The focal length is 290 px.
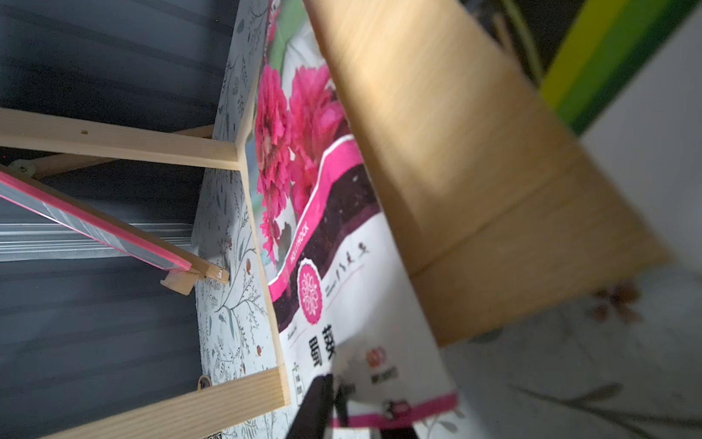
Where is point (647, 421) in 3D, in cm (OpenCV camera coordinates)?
(6.3, 4.0, 5.9)

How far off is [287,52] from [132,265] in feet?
2.035

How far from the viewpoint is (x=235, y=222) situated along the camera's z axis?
1.084 ft

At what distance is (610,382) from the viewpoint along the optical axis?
6.5 centimetres

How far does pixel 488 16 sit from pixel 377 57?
37 millimetres

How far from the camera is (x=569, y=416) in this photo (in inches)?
2.78

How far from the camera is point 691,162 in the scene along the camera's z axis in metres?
0.048

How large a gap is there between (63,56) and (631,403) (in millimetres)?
536

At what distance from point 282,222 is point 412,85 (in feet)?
0.288

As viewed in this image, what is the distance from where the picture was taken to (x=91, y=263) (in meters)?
0.548

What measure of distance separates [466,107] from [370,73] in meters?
0.041

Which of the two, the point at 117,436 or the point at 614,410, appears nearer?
the point at 614,410

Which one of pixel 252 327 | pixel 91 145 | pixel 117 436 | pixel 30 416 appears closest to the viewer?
pixel 117 436

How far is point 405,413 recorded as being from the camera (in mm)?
70

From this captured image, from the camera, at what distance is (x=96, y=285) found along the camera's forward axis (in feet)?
1.745

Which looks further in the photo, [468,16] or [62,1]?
[62,1]

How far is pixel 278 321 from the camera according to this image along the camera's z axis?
14.7cm

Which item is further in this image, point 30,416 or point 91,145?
point 30,416

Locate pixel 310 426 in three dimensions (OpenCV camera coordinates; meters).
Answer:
(-0.010, 0.048, 0.070)

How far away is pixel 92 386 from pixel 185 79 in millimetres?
472

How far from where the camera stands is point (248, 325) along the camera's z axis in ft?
0.959

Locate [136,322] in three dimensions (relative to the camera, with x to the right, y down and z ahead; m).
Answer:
(-0.398, 0.178, 0.532)

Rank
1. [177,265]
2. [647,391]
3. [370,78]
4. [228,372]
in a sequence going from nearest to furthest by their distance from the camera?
[647,391] → [370,78] → [177,265] → [228,372]
